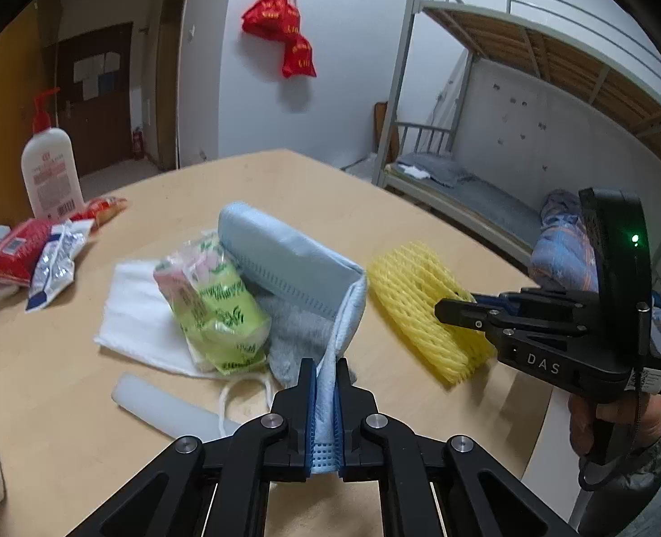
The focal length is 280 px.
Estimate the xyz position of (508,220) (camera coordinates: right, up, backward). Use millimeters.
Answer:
(945, 278, -1249)

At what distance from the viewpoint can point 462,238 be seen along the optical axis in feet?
1.144

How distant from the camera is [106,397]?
11.8 cm

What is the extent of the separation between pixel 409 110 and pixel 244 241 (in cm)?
246.3

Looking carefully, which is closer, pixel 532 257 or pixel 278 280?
pixel 278 280

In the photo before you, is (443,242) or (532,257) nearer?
(443,242)

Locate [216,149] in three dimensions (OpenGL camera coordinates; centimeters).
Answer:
(-65.3, 70.8, -141.7)

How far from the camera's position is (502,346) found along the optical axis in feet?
0.428

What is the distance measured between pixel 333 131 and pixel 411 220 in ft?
6.040

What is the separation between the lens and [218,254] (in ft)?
0.515

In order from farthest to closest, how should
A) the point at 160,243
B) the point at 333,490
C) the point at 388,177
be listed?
the point at 388,177
the point at 160,243
the point at 333,490

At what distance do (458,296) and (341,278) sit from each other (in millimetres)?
114

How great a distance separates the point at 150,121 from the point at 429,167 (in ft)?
9.789

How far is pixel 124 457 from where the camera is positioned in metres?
0.093

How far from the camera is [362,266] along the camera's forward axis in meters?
0.260

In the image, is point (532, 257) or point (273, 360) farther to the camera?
point (532, 257)

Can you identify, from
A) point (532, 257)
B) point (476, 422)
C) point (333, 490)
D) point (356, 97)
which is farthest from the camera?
point (356, 97)

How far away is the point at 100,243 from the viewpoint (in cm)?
23.6

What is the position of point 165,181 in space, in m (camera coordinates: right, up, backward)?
(-0.263, 0.147, -0.376)

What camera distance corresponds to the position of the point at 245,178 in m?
0.403

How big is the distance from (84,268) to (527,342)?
1.207 ft

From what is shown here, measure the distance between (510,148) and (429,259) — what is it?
6.971 feet

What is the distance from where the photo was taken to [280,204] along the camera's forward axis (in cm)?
34.1
